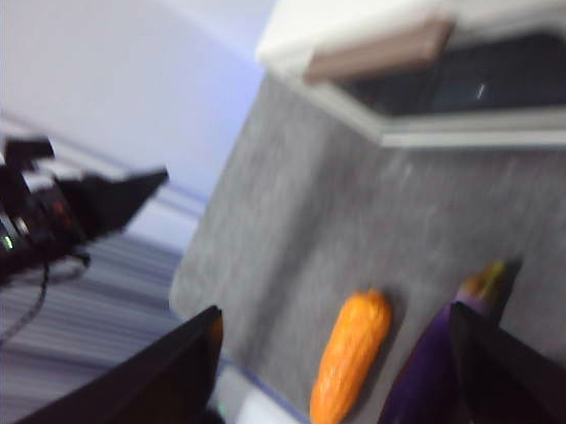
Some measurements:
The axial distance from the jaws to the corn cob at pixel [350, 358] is 0.239 m.
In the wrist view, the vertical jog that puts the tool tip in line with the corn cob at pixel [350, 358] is 0.209 m down.
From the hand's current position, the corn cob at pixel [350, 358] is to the right.
